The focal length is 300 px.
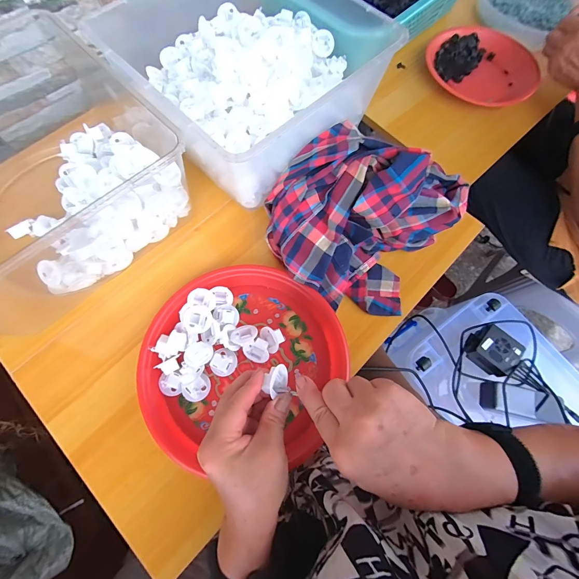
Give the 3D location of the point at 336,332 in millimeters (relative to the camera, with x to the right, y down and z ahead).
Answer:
(58, 53, 369)

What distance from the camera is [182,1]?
567 mm

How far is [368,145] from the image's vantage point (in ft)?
1.137

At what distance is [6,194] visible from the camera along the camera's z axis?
451 mm

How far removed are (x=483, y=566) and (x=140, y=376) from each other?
335 millimetres

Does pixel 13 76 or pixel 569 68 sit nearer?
pixel 569 68

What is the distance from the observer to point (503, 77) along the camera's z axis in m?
0.534

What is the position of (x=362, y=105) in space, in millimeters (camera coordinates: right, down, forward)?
(108, -273, 447)

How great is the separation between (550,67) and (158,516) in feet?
2.600

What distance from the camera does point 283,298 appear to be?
404 millimetres

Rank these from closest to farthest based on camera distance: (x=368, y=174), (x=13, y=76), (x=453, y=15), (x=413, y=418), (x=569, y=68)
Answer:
1. (x=413, y=418)
2. (x=368, y=174)
3. (x=569, y=68)
4. (x=13, y=76)
5. (x=453, y=15)

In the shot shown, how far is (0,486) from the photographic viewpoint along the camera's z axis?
446mm

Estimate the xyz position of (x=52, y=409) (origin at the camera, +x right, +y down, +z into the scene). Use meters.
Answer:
(-0.273, 0.138, 0.348)

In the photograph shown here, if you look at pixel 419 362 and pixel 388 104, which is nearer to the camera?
pixel 388 104

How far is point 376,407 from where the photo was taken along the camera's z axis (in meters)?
0.225

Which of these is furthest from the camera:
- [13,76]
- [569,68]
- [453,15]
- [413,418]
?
[453,15]

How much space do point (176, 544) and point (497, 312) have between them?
2.289 ft

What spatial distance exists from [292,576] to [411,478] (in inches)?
5.83

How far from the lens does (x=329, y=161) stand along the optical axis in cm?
35.7

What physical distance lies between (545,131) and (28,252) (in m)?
0.814

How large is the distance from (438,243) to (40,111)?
776 mm

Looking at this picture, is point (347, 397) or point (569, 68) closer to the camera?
point (347, 397)

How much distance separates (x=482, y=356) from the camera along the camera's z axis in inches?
23.58
